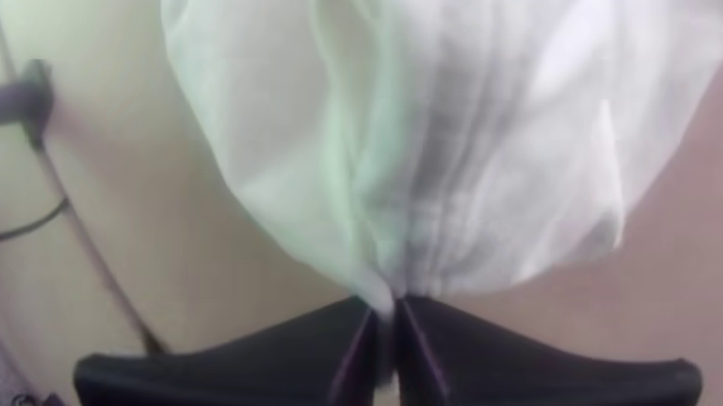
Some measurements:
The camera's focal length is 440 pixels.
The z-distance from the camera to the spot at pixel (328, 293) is 7.5 inches.
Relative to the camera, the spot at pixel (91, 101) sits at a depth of 8.4 inches.
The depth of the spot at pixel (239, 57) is 5.7 inches.
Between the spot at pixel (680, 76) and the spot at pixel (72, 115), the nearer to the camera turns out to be the spot at pixel (680, 76).
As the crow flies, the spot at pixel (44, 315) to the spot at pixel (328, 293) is 12.2 inches.
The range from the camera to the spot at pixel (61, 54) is 8.5 inches.
